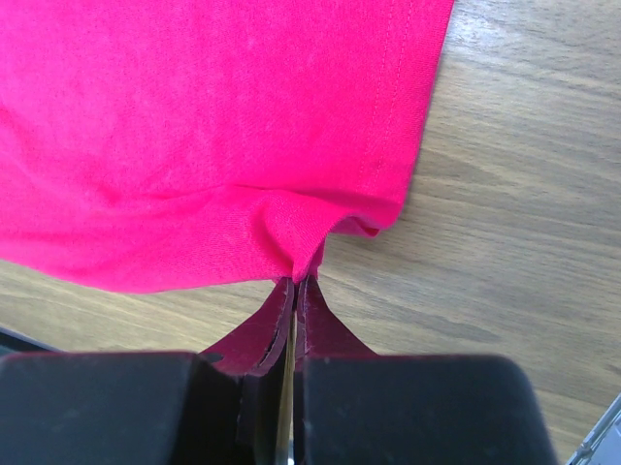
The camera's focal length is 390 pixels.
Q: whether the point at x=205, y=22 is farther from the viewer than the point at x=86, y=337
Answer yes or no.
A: no
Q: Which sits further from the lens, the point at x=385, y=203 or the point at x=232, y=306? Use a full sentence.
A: Of the point at x=232, y=306 and the point at x=385, y=203, the camera is farther from the point at x=232, y=306.
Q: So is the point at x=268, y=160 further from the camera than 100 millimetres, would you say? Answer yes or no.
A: yes
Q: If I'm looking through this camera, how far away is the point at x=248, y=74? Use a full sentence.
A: In camera coordinates, the point at x=248, y=74 has a depth of 164 millimetres.
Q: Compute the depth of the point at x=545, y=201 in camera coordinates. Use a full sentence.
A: The point at x=545, y=201 has a depth from the camera of 155 millimetres.
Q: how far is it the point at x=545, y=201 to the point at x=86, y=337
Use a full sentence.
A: The straight-line distance between the point at x=545, y=201 and the point at x=86, y=337 is 281 millimetres.
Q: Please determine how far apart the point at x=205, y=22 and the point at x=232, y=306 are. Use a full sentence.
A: Measured in 3D, the distance from the point at x=205, y=22 to the point at x=232, y=306 is 141 millimetres.
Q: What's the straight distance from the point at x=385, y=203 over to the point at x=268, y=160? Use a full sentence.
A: The vector from the point at x=385, y=203 to the point at x=268, y=160 has a length of 57 millimetres.
